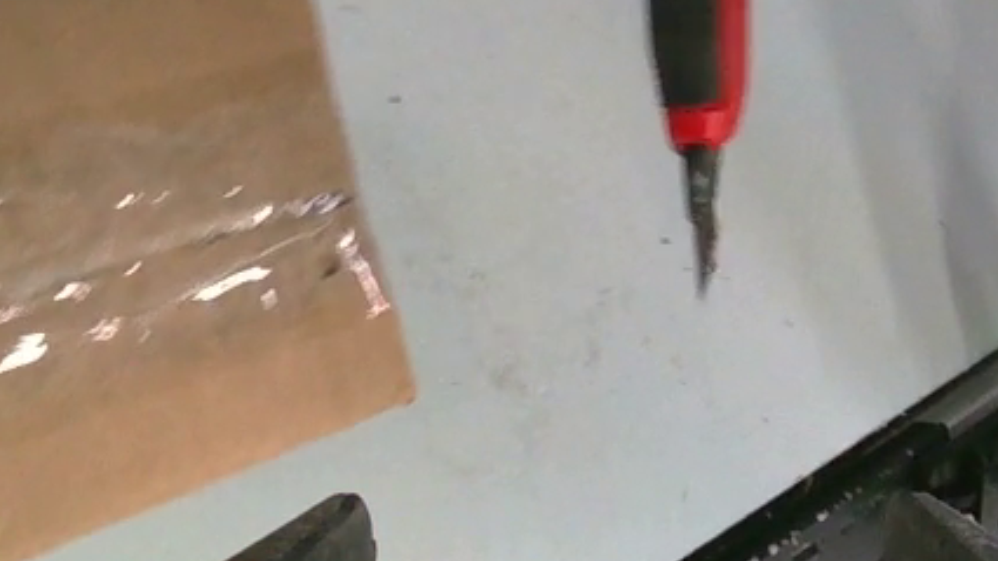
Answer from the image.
[request] Tell me how far the end effector's fingertips are from the box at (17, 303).
[reply] 11.7 centimeters
[request] From the wrist camera view, how far is the red-and-black utility knife from the fingertips?
[reply] 10.1 centimeters
